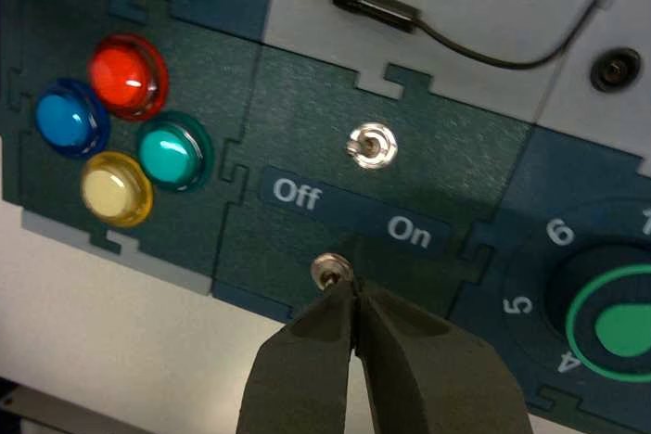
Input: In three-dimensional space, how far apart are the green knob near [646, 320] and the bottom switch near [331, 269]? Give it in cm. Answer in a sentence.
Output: From the green knob to the bottom switch near [331, 269] it is 10.8 centimetres.
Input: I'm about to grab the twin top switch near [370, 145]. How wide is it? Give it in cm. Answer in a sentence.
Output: In reality, the twin top switch near [370, 145] is 1.7 centimetres wide.
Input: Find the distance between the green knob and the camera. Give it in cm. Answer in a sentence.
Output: Looking through the camera, the green knob is about 12.5 centimetres away.
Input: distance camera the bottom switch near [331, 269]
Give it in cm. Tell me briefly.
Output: The depth of the bottom switch near [331, 269] is 16.1 centimetres.
